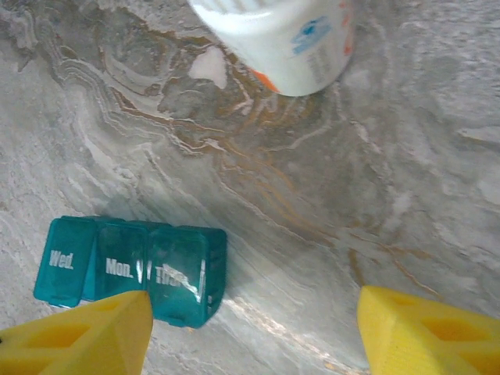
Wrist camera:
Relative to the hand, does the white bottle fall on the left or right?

To grasp the white bottle, the jaws have to slide right.

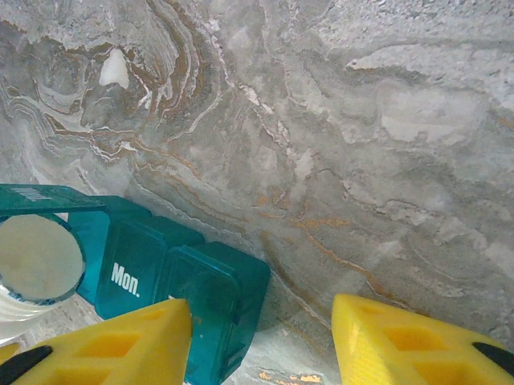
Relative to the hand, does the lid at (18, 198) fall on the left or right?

To grasp the lid at (18, 198), the jaws have to slide left.

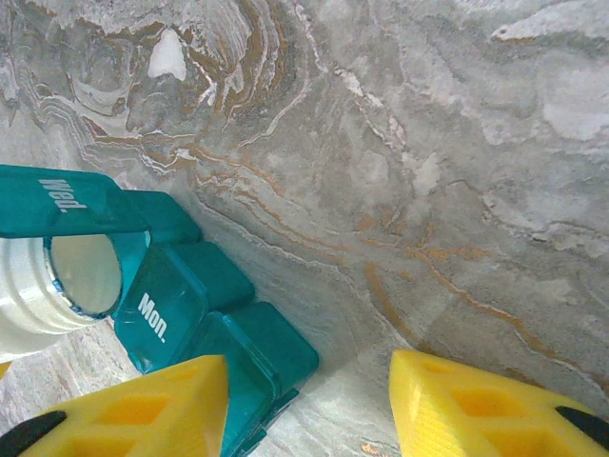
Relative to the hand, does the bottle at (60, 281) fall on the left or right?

To grasp the bottle at (60, 281), the jaws have to slide left.

